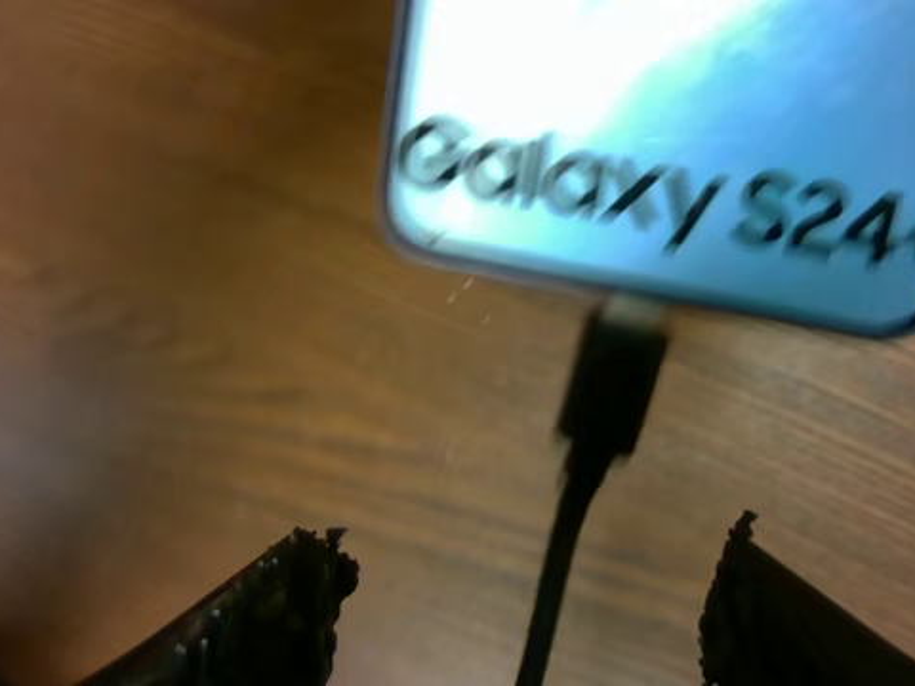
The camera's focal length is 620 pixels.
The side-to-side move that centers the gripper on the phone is 2.3cm right.
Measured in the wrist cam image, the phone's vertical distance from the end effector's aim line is 6.0cm up.
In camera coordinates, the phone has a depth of 7.6cm.
